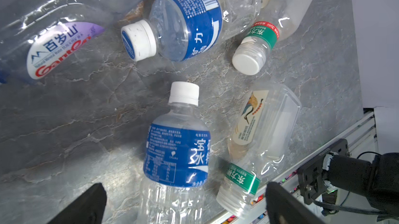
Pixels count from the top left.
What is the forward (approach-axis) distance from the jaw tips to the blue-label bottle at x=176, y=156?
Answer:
Estimated 4.3 cm.
